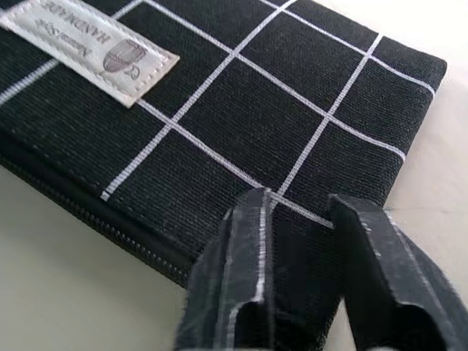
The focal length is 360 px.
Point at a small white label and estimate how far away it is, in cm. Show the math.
Location: (108, 53)
Endpoints: (26, 1), (155, 83)
Apparent size = √((155 - 26)² + (83 - 1)²) = 153 px
Actual size ≈ 5.0 cm
Distance = focal length · actual size / apparent size = 360 · 5.0 / 153 = 11.8 cm
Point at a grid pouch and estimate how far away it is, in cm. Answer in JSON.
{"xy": [286, 97], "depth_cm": 11.8}
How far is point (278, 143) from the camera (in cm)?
10.9
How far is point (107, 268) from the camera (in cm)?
10.0
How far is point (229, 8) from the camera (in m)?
0.13
